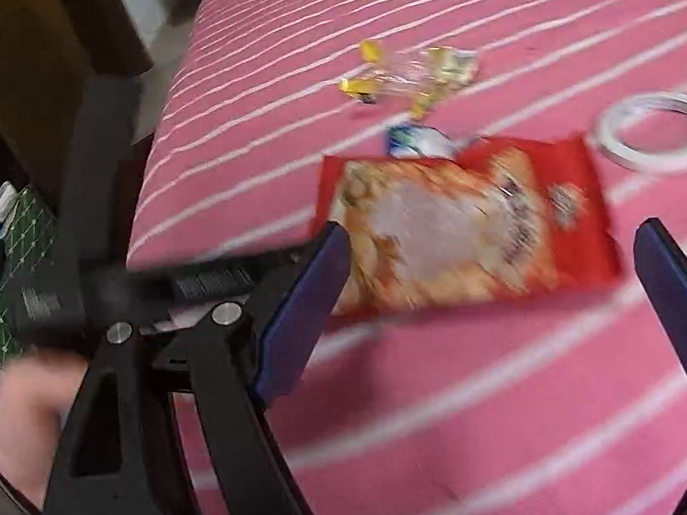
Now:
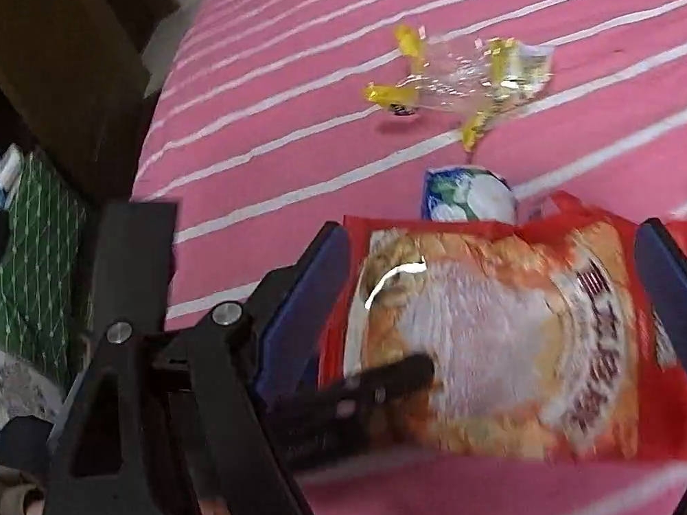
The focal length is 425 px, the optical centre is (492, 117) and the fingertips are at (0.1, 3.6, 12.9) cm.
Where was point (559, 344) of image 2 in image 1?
[489, 227]
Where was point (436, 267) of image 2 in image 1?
[395, 182]
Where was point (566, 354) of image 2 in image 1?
[495, 231]
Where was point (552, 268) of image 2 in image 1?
[480, 185]
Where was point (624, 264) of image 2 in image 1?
[533, 175]
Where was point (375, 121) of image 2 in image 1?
[348, 112]
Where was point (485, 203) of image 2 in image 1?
[431, 147]
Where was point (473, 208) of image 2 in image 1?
[422, 149]
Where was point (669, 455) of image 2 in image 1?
[579, 283]
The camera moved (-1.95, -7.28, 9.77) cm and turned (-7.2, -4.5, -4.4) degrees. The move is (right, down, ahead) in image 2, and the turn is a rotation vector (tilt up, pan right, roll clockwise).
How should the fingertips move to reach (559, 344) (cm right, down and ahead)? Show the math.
Same point in image 1: (489, 227)
Lens distortion: too large to triangulate
Estimated depth ≈ 17.6 cm
Right of the camera ≈ 3.1 cm
Down from the camera ≈ 10.6 cm
From the fingertips = (right, down, depth) − fingertips = (3.1, 10.6, 17.6) − (0.1, 3.6, 12.9) = (3.0, 7.0, 4.7) cm
Is that point where the fingertips would close? no
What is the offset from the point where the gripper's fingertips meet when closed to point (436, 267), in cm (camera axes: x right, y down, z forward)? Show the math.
Same point in image 1: (395, 182)
Lens distortion: small
Without the rotation = (395, 182) rotated by (7.2, 4.5, 4.4) degrees = (428, 121)
Parallax in y = 121 − 267 = -146 px
Pixels from centre = 121 − 117 = 4 px
Depth = (focal length × move down − pixels from centre × move ahead) ÷ parallax = (425 × (-7.28) − 4 × 9.77) ÷ (-146) = (-3094 − 39.08) ÷ (-146) = -3133.08 ÷ (-146) = 21.5 cm
Right of the camera ≈ -3.0 cm
Down from the camera ≈ 7.9 cm
From the fingertips = (right, down, depth) − fingertips = (-3.0, 7.9, 21.5) − (0.1, 3.6, 12.9) = (-3.1, 4.3, 8.6) cm
Is that point where the fingertips would close? no
